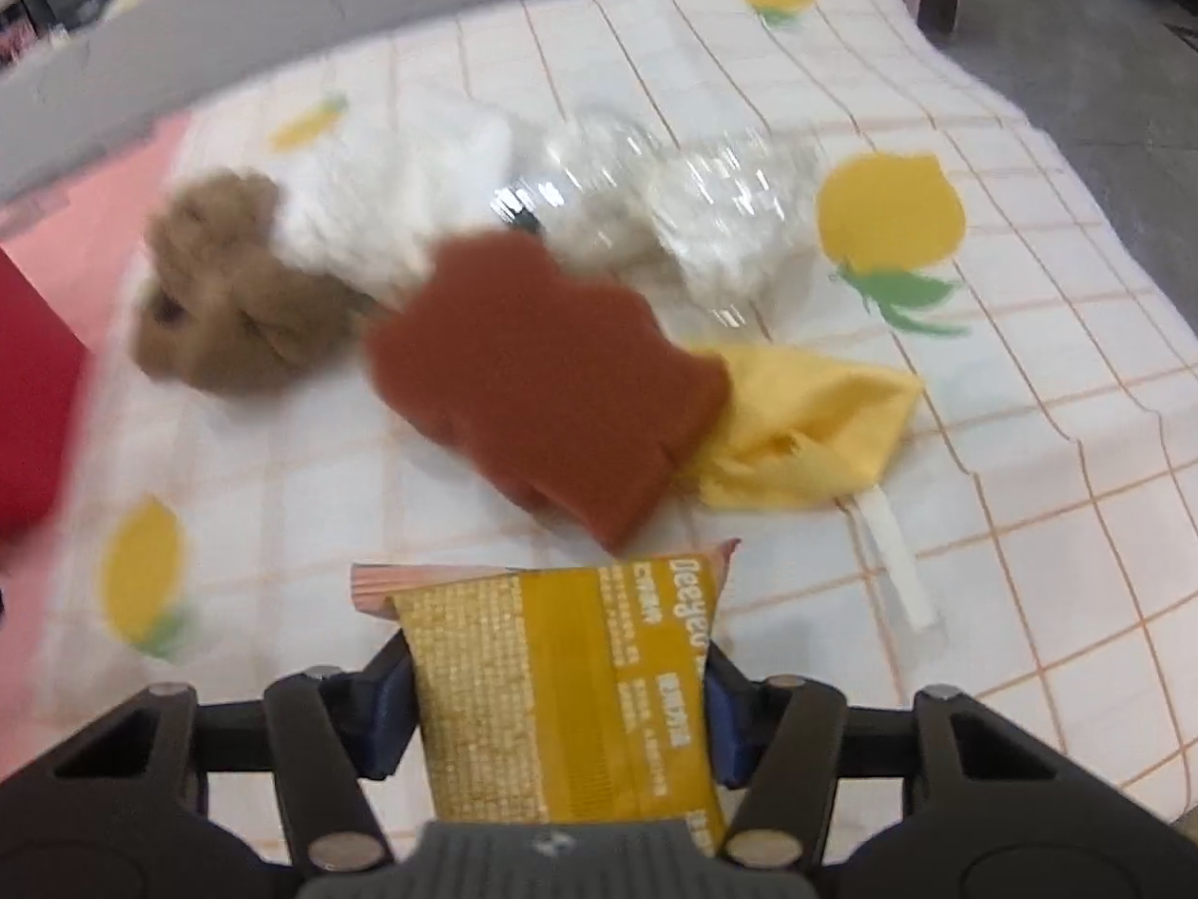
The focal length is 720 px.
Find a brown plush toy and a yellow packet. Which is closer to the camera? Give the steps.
Brown plush toy: pixel (226, 319), depth: about 25.0 cm
Yellow packet: pixel (559, 684), depth: about 11.1 cm
Depths: 11.1 < 25.0
Answer: yellow packet
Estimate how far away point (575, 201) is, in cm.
23.9
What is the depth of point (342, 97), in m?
0.403
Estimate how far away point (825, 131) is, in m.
0.311
